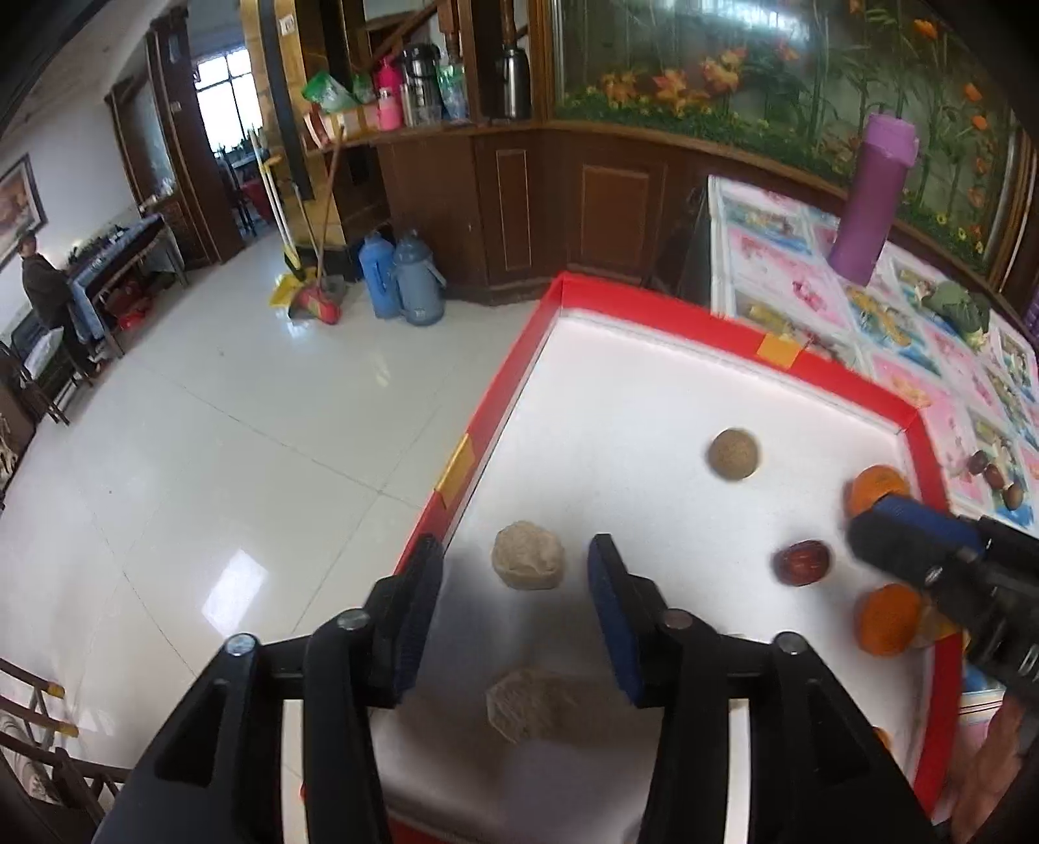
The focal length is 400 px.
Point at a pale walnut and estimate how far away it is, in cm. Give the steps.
Position in the image: (528, 556)
Opposite edges: (490, 556), (564, 556)
Apparent size = 564 - 490 = 74 px
True size ~ 2.5 cm
Distance = focal length * true size / apparent size = 400 * 2.5 / 74 = 13.5 cm
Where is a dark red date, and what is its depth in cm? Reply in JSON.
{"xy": [802, 563], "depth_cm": 12.2}
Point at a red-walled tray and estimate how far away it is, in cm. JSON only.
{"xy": [493, 421], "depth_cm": 16.5}
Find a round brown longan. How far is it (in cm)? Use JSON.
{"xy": [734, 453], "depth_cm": 14.9}
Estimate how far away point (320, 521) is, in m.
1.022
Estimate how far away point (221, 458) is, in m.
1.179
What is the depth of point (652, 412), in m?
0.185
